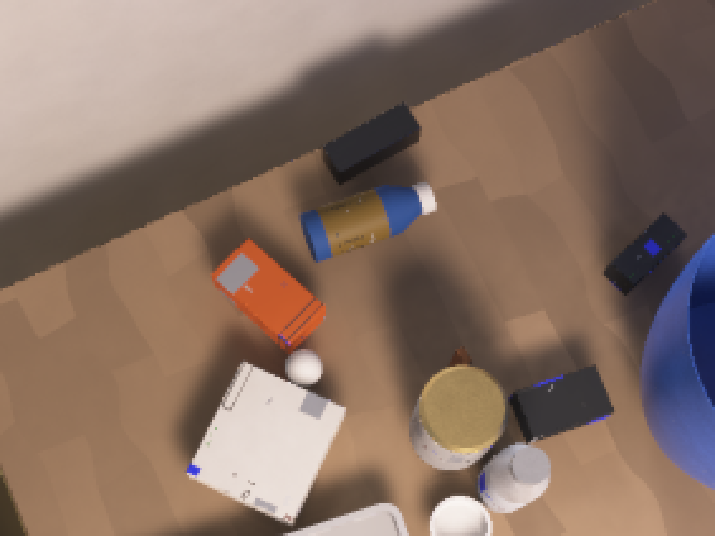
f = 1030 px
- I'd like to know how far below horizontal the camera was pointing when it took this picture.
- 71°
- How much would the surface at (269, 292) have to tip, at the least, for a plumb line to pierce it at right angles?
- 0°
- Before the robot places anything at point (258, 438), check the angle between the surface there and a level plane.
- 0°
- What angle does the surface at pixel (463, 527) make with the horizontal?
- 1°
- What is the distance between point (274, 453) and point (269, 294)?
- 5.8 inches
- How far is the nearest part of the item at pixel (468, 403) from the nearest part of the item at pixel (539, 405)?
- 1.0 inches
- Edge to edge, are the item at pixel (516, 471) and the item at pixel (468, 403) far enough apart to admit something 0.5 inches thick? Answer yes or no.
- no
